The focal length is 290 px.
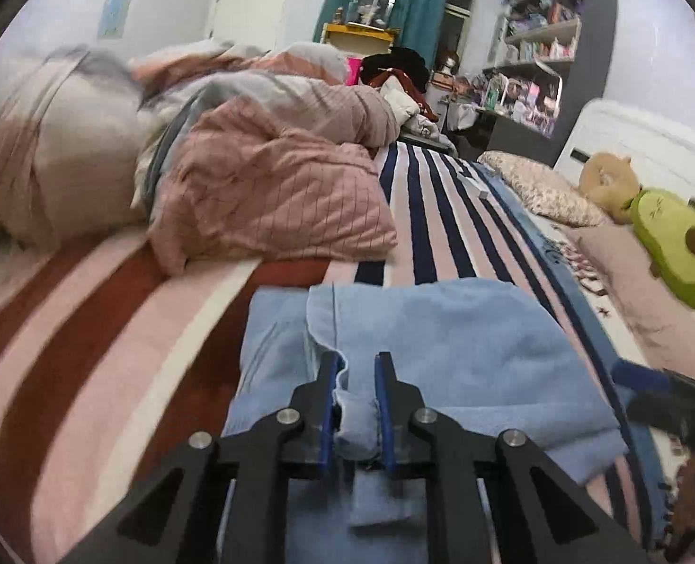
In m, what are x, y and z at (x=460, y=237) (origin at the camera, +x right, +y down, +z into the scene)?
(0.202, -0.080, 0.490)

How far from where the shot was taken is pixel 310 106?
53.5 centimetres

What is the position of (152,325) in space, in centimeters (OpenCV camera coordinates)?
(-17.1, 3.7, 21.1)

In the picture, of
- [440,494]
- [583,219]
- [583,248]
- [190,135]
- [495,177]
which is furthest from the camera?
[495,177]

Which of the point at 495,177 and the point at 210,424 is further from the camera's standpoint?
the point at 495,177

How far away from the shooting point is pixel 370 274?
1.126 feet

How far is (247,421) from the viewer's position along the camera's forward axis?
13.1 cm

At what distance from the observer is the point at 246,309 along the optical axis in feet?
0.843

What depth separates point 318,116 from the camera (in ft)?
1.838

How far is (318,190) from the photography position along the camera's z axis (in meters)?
0.325

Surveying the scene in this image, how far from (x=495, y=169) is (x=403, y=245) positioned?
3.184 ft

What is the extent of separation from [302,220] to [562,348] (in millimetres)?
286

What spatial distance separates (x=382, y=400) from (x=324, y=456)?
0.031 metres

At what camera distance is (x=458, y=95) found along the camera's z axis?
7.109ft

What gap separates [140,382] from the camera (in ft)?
0.555

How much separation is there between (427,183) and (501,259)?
347 mm

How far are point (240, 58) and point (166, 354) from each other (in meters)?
0.640

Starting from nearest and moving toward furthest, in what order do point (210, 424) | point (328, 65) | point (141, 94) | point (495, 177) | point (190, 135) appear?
point (210, 424)
point (190, 135)
point (141, 94)
point (328, 65)
point (495, 177)

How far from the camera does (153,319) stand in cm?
21.6

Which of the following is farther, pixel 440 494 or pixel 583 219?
pixel 583 219

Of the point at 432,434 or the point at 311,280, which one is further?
the point at 311,280

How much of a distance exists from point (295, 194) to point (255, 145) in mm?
74

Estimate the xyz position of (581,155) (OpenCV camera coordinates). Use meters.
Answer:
(1.125, -0.617, 0.959)
